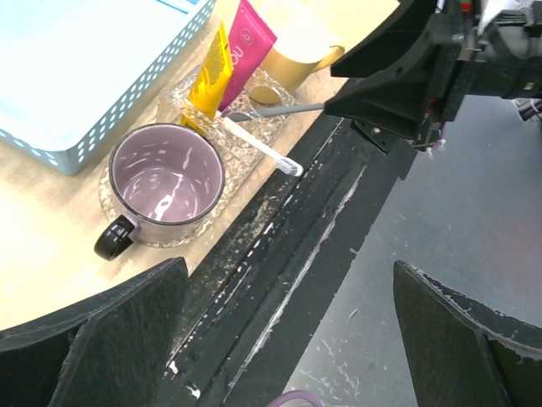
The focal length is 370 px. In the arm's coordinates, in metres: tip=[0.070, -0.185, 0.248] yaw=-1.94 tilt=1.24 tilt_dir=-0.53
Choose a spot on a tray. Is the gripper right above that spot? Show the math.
Tray: pixel (54, 64)
Spot straight below the gripper: (188, 309)
Error right in the image ~ -0.159 m
Error up in the image ~ 0.229 m
Image right, in the arm's axes = (cos(yaw), sin(yaw)) = (cos(-1.94), sin(-1.94)) = (-0.361, -0.933)
Image up, in the arm's axes = (-sin(yaw), cos(yaw)) = (0.933, -0.361)
Move = error right * image right + error up * image up = -0.159 * (-0.361, -0.933) + 0.229 * (0.933, -0.361) = (0.271, 0.066) m
Goal = tip + move = (0.070, -0.185) + (0.271, 0.066) = (0.341, -0.119) m
Length of the move = sqrt(0.271**2 + 0.066**2) = 0.279 m
Lined up (within 0.02 m)? 0.279 >= 0.02, so no
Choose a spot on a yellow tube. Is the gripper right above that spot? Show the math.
Yellow tube: pixel (208, 86)
Spot straight below the gripper: (188, 309)
Error right in the image ~ -0.023 m (measured parallel to the ground, though from here the point appears right of the landing spot)
Error up in the image ~ 0.172 m
Image right, in the arm's axes = (cos(yaw), sin(yaw)) = (cos(-1.94), sin(-1.94)) = (-0.361, -0.933)
Image up, in the arm's axes = (-sin(yaw), cos(yaw)) = (0.933, -0.361)
Move = error right * image right + error up * image up = -0.023 * (-0.361, -0.933) + 0.172 * (0.933, -0.361) = (0.169, -0.041) m
Goal = tip + move = (0.070, -0.185) + (0.169, -0.041) = (0.239, -0.226) m
Length of the move = sqrt(0.169**2 + (-0.041)**2) = 0.174 m
Lined up (within 0.02 m)? 0.174 >= 0.02, so no
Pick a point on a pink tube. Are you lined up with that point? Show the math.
Pink tube: pixel (251, 37)
Spot straight below the gripper: (188, 309)
Error right in the image ~ 0.004 m
Error up in the image ~ 0.215 m
Image right, in the arm's axes = (cos(yaw), sin(yaw)) = (cos(-1.94), sin(-1.94)) = (-0.361, -0.933)
Image up, in the arm's axes = (-sin(yaw), cos(yaw)) = (0.933, -0.361)
Move = error right * image right + error up * image up = 0.004 * (-0.361, -0.933) + 0.215 * (0.933, -0.361) = (0.199, -0.081) m
Goal = tip + move = (0.070, -0.185) + (0.199, -0.081) = (0.269, -0.266) m
Length of the move = sqrt(0.199**2 + (-0.081)**2) = 0.215 m
Lined up (within 0.02 m)? 0.215 >= 0.02, so no
